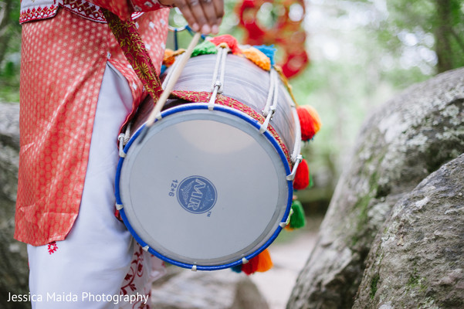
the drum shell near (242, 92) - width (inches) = 12
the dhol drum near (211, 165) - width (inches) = 13
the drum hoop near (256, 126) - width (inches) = 12
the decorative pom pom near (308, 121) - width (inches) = 2
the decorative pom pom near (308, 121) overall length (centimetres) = 8
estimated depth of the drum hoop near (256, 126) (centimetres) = 95
